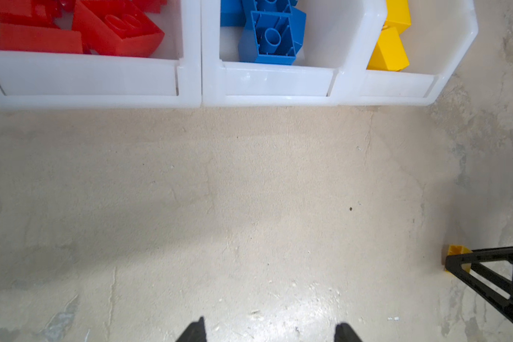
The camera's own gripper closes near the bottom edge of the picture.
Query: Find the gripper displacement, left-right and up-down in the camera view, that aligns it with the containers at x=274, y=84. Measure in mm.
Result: 4 mm to the right and 76 mm up, roughly.
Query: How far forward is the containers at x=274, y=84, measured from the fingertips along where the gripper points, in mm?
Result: About 139 mm.
